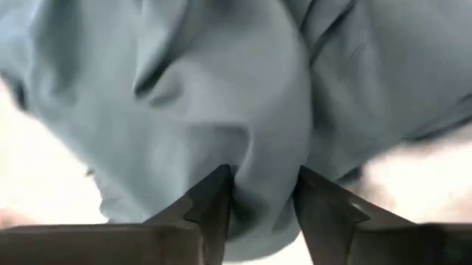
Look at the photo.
**fingertips—the teal cloth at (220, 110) distance? (in cm) A rough figure will do.**
4cm

